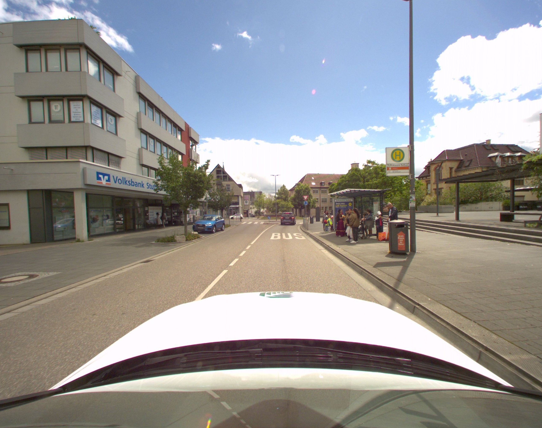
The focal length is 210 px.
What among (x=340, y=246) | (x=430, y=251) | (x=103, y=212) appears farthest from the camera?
(x=103, y=212)

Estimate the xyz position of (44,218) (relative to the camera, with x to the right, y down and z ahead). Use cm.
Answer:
(-1256, 24, 1160)

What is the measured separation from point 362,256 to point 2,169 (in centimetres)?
1841

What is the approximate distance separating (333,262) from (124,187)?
14777mm

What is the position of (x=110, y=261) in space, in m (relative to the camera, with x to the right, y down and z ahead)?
(-5.70, 1.66, 7.40)

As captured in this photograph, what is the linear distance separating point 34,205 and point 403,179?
31.9m

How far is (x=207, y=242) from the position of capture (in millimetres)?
12104

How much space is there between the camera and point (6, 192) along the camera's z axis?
11.6m

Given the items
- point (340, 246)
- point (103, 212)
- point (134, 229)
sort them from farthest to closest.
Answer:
point (134, 229) > point (103, 212) > point (340, 246)

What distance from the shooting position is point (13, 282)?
5180 millimetres

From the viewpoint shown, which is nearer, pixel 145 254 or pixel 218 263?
pixel 218 263

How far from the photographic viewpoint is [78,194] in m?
14.2

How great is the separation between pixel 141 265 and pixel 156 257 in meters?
1.51

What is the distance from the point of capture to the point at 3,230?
11.7m

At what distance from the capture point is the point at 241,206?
7079cm

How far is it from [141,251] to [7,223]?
9812mm

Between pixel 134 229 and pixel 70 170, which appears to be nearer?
pixel 70 170

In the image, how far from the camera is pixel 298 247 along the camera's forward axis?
9419 millimetres

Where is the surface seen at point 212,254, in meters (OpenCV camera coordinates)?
(-2.33, 1.59, 8.24)

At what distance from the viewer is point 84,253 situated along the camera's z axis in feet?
28.5

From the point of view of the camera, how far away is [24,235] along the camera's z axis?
11.7 metres

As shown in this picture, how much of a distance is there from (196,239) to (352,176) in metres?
61.8

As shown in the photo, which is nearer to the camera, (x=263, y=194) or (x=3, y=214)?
(x=3, y=214)
